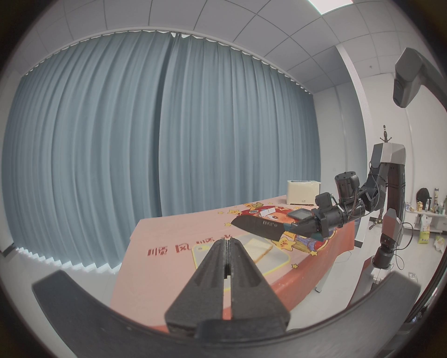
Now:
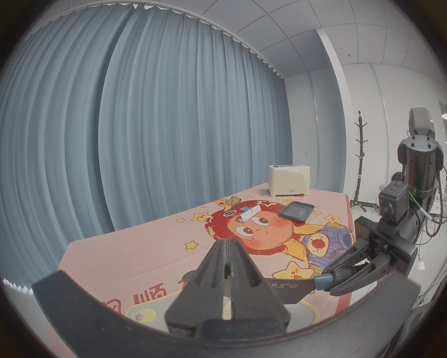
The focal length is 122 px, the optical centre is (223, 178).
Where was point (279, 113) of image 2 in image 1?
[307, 129]
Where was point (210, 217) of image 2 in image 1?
[240, 213]
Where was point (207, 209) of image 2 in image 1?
[238, 208]
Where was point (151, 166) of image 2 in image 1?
[196, 175]
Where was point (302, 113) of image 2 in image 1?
[330, 127]
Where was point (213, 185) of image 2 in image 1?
[244, 194]
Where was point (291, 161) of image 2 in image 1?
[319, 176]
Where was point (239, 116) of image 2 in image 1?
[268, 135]
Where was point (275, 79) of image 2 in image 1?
[304, 95]
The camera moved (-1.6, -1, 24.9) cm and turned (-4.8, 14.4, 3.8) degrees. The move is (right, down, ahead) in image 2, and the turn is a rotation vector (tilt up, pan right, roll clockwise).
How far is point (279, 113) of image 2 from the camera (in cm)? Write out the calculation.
Same point in image 1: (307, 129)
Lens distortion: too large to triangulate
Depth ≈ 207.2 cm
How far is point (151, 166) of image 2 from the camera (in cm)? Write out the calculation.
Same point in image 1: (196, 175)
Lens distortion: too large to triangulate
Depth ≈ 84.9 cm
